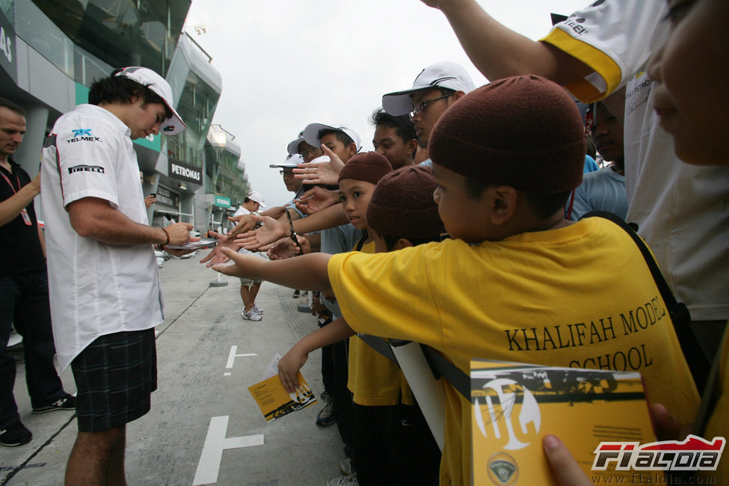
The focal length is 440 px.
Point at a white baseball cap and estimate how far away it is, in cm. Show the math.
Pixel: (429, 82)
Endpoints: (382, 106), (465, 69)
Span in the image = sqrt((465 - 382)**2 + (106 - 69)**2) = 91 px
True span ~ 26.2 cm
Distance = focal length * true span / span in the image = 440 * 26.2 / 91 = 126.7 cm
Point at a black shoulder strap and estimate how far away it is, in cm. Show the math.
Pixel: (671, 303)
Endpoints: (611, 212), (705, 386)
Span in the image = sqrt((705 - 611)**2 + (386 - 212)**2) = 198 px
True span ~ 25.8 cm
Distance = focal length * true span / span in the image = 440 * 25.8 / 198 = 57.3 cm
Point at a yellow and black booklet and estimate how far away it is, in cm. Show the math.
Pixel: (549, 412)
Endpoints: (472, 428), (647, 406)
Span in the image = sqrt((647 - 472)**2 + (428 - 406)**2) = 176 px
True span ~ 17.4 cm
Distance = focal length * true span / span in the image = 440 * 17.4 / 176 = 43.5 cm
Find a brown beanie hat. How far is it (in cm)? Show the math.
Pixel: (513, 136)
Endpoints: (432, 131), (585, 142)
Span in the image = sqrt((585 - 432)**2 + (142 - 131)**2) = 153 px
True span ~ 18.5 cm
Distance = focal length * true span / span in the image = 440 * 18.5 / 153 = 53.2 cm
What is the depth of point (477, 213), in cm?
56.1
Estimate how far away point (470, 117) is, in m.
0.533
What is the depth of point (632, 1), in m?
0.626
